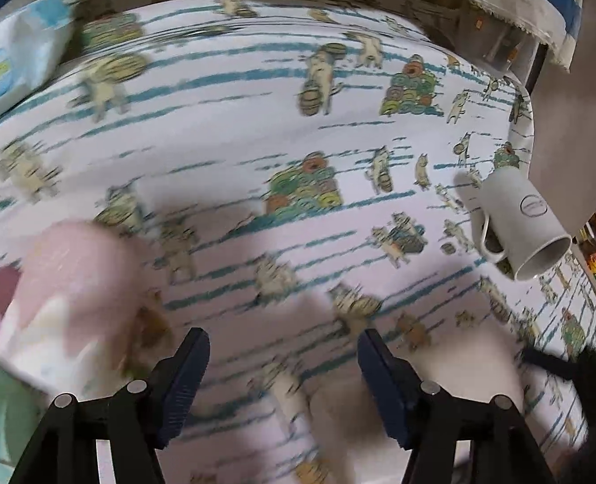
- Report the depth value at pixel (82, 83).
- It's 8.9 cm away.
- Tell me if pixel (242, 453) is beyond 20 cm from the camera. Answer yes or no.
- no
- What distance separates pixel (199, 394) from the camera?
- 14.2 cm or so.
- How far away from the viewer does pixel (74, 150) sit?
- Somewhere near 11.2 cm.
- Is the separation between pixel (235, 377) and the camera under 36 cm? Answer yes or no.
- yes
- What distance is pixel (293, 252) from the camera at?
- 21.7 cm, roughly.
